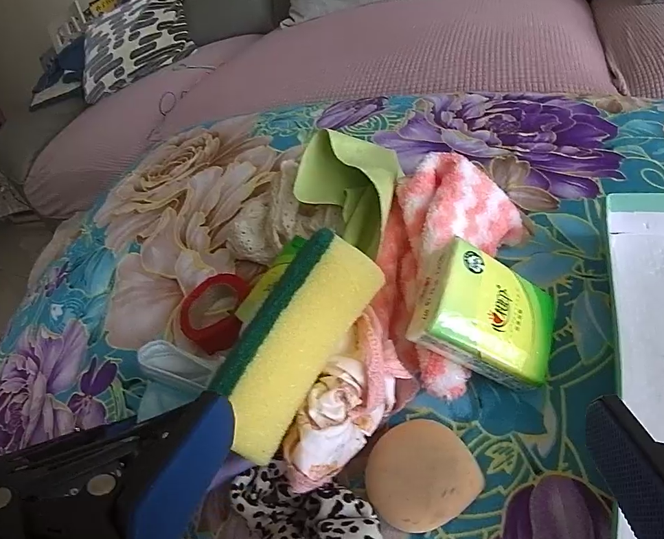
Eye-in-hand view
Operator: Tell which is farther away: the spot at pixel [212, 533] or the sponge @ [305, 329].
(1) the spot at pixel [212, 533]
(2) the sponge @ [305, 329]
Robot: 1
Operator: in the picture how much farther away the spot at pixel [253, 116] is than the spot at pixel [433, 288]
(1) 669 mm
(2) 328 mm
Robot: 2
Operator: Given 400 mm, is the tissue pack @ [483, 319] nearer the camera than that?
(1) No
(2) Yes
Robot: 2
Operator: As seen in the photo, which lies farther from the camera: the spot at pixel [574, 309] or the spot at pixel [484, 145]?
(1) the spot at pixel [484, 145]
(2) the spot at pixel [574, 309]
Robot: 1
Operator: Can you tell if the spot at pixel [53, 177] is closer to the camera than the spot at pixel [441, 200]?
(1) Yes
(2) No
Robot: 2
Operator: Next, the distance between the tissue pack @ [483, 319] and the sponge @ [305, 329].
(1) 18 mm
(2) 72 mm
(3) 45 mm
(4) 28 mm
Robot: 2
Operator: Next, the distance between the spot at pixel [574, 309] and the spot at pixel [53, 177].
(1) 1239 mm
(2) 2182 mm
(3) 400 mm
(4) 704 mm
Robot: 1
